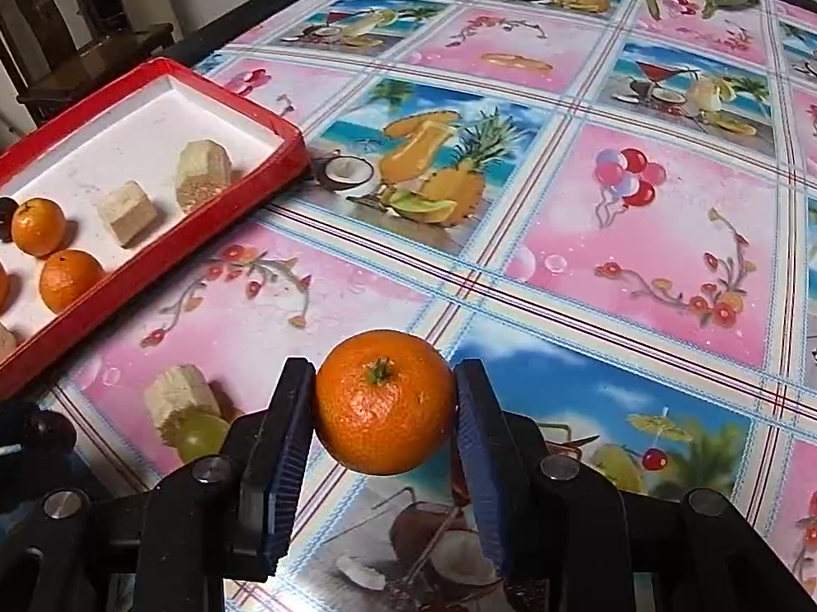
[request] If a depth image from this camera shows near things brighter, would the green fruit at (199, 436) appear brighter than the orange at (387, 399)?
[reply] no
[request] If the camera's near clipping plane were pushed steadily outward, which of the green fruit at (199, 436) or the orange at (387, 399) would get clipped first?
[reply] the orange
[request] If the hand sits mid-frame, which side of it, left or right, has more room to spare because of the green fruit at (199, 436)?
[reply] right
